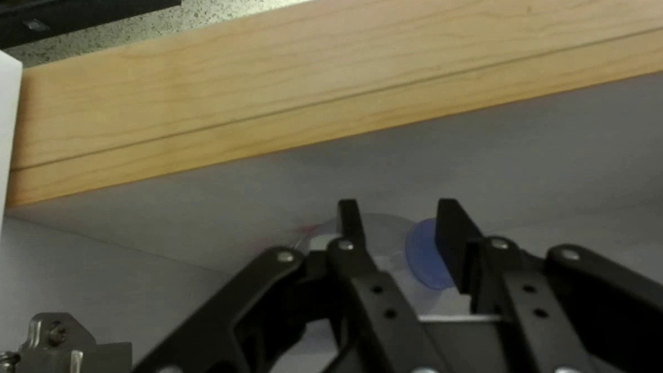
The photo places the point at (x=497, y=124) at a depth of 165 mm.
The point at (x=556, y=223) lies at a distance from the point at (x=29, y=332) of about 409 mm.
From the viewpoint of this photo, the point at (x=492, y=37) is 159 mm away.
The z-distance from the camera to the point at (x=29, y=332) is 174 mm.
